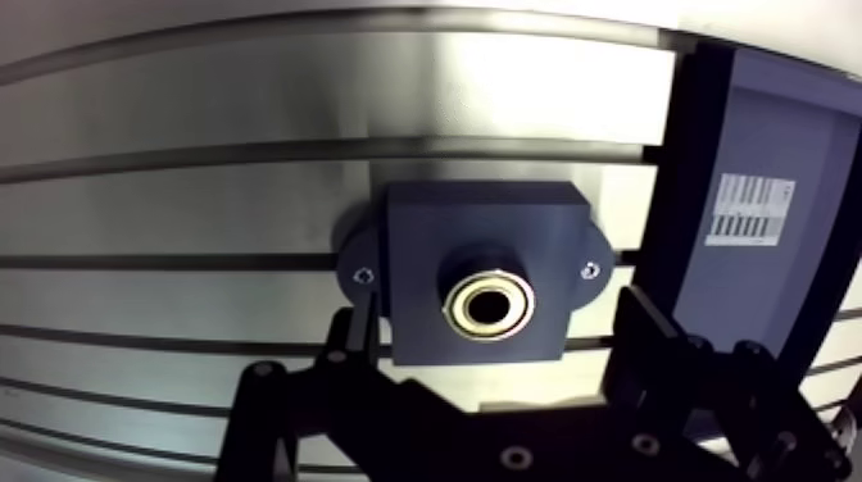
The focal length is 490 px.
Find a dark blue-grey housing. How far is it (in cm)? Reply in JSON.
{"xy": [475, 224], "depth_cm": 17.5}
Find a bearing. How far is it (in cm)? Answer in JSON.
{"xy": [453, 307], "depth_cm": 18.3}
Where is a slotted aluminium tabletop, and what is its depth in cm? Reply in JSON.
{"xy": [193, 205], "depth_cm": 19.6}
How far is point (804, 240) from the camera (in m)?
0.202
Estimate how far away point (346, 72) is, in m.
0.172
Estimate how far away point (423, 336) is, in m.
0.198
